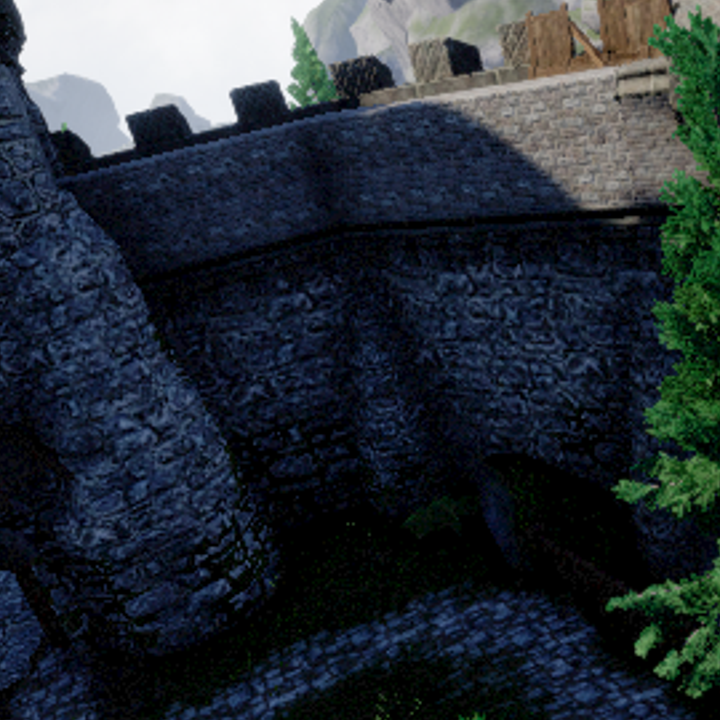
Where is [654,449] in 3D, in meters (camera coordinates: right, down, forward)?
(6.34, 1.90, 17.32)

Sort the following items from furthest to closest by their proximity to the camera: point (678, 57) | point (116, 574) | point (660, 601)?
point (116, 574) > point (660, 601) > point (678, 57)

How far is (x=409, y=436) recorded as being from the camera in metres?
22.9

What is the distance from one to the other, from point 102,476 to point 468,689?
9.36m

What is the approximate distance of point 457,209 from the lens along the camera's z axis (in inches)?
749

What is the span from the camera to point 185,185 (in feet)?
70.2

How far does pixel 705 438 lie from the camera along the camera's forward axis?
10.5 metres

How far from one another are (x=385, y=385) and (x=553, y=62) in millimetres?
9173

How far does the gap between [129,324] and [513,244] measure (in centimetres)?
868

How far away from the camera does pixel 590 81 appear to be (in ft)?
50.7

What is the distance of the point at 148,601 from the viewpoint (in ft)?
69.6

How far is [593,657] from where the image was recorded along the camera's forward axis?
15.9 meters

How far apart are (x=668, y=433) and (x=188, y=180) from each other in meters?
14.3

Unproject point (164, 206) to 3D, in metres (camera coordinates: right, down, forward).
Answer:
(-4.37, -3.66, 21.57)

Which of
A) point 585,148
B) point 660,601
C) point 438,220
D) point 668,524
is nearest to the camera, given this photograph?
point 660,601

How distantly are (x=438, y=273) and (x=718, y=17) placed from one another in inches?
371

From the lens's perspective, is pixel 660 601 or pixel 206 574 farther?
pixel 206 574

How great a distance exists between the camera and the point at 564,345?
19309 millimetres

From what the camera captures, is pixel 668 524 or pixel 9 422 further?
pixel 9 422

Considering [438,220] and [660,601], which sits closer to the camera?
[660,601]

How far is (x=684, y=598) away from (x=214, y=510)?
12.7m

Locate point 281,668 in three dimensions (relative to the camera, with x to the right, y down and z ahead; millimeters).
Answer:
(-1511, 6735, 19457)

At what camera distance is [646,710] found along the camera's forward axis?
13.6 m
